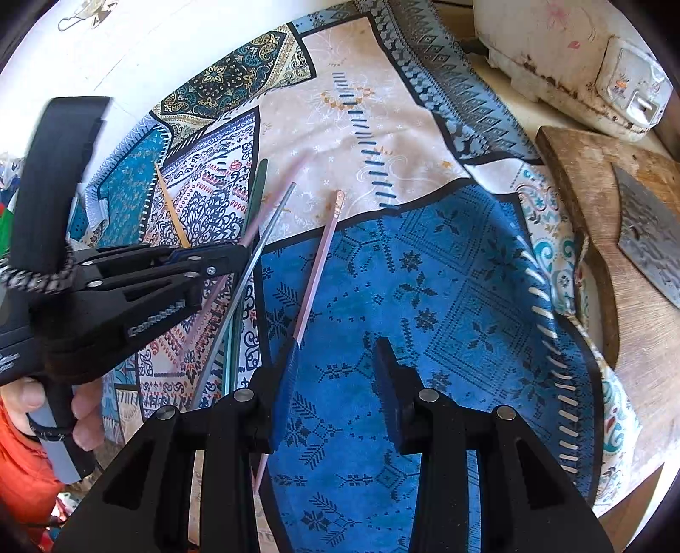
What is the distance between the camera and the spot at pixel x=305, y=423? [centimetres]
It's 15.0 cm away.

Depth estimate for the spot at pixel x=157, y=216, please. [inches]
The spot at pixel x=157, y=216 sits about 10.3 in away.

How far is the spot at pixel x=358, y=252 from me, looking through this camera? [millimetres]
That's 169 mm.

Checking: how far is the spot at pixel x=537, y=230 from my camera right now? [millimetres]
134 mm or so.

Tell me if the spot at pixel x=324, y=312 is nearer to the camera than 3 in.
No.

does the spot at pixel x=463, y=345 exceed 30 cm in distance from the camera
No.

